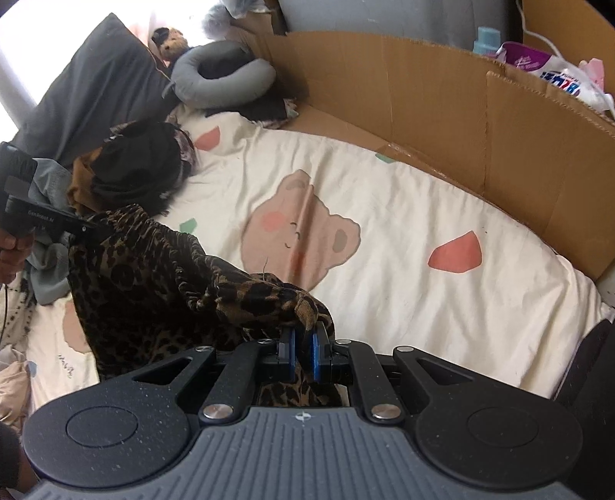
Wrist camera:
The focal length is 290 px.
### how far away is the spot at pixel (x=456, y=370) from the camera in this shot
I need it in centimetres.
7.3 centimetres.

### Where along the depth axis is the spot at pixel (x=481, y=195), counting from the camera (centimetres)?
37.0 centimetres.

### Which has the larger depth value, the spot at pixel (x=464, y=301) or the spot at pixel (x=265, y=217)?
The spot at pixel (x=265, y=217).

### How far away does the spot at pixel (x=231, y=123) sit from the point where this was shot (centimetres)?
58.1 centimetres.

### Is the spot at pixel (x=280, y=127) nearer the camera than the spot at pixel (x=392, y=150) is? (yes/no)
No.

